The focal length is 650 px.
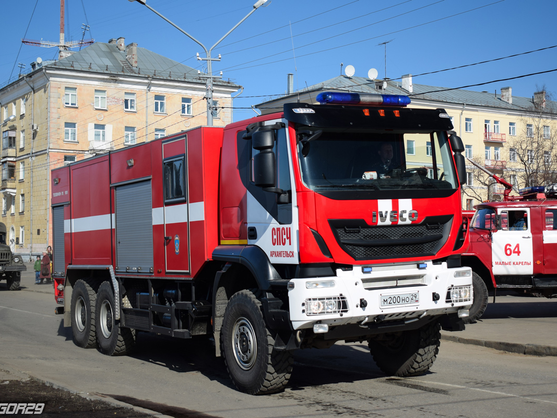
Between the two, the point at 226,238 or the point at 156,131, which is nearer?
the point at 226,238

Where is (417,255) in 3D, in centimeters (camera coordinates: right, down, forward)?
(152, 51, 706)

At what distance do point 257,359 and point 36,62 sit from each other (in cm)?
5475

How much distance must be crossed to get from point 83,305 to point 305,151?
662cm

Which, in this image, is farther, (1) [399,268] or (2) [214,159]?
(2) [214,159]

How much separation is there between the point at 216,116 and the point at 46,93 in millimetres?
32004

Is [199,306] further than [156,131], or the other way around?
[156,131]

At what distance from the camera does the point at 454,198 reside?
24.1 ft

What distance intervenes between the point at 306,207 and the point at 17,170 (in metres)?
54.9

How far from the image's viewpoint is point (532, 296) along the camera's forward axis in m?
16.9

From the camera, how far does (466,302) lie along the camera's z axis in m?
7.29

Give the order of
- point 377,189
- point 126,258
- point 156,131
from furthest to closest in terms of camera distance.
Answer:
1. point 156,131
2. point 126,258
3. point 377,189

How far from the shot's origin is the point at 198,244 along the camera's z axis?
8.35 metres

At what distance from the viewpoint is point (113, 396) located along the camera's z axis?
24.3 ft

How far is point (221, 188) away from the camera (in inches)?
324

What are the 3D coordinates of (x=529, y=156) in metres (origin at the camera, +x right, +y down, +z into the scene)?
(14.99, -3.13, 38.36)

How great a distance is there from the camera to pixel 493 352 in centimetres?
1032

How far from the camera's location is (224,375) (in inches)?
342

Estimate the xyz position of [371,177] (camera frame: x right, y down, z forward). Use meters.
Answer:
(1.02, -0.34, 7.05)

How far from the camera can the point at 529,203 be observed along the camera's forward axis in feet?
46.6

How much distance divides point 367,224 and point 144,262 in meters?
4.16

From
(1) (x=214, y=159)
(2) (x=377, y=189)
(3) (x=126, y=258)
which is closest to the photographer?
(2) (x=377, y=189)

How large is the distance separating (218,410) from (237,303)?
1247 mm
